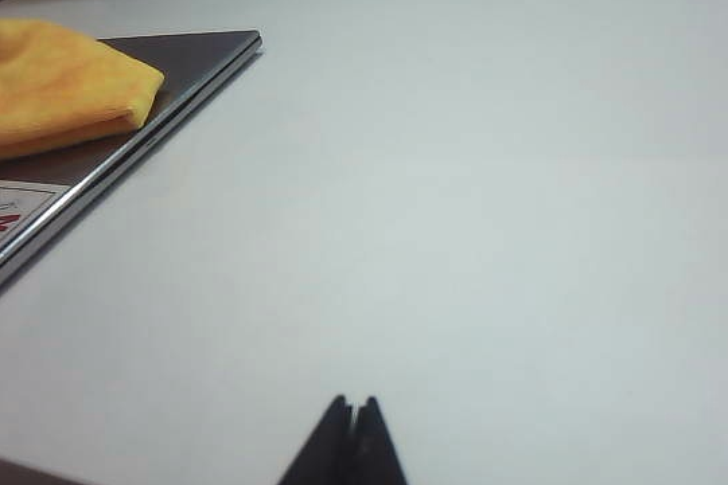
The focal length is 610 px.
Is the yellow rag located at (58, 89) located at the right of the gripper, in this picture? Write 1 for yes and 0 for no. 0
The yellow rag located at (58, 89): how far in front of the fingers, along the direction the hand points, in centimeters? 34.6
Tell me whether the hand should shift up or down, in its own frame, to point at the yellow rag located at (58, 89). down
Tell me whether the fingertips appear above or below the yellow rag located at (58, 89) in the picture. below
